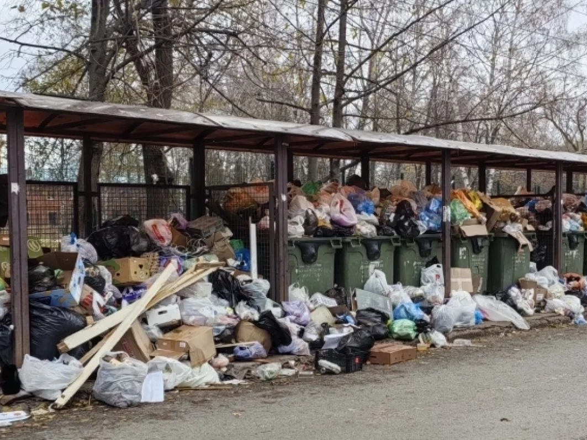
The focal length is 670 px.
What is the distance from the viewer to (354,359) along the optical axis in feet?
22.6

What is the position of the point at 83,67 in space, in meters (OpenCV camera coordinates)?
(-3.61, -2.63, 11.47)

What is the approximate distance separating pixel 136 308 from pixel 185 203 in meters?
3.24

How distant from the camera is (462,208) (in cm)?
1025

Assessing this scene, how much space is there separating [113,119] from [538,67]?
663 inches

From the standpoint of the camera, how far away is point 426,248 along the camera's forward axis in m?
9.74

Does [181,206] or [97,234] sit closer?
[97,234]

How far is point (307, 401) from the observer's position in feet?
18.9

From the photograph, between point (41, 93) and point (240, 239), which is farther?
point (41, 93)

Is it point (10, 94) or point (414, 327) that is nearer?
point (10, 94)

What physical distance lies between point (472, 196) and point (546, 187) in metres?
17.0

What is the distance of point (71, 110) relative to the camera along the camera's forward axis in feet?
19.2

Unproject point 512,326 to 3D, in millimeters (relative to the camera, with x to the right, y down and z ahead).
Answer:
(3078, 1497, 9356)

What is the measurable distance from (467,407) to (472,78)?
14.4 meters

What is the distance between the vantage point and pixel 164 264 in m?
7.40

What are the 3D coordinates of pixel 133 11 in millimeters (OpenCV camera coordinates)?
(-2400, -3131, 10040)

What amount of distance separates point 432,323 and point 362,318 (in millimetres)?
1048

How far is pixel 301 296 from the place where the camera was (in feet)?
26.9

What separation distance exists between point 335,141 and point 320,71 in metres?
4.24

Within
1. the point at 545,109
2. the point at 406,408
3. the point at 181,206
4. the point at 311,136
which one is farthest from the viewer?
the point at 545,109

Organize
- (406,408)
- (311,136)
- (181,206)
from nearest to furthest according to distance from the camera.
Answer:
(406,408), (311,136), (181,206)

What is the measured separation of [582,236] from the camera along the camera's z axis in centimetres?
1216

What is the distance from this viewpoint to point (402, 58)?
14.6 m
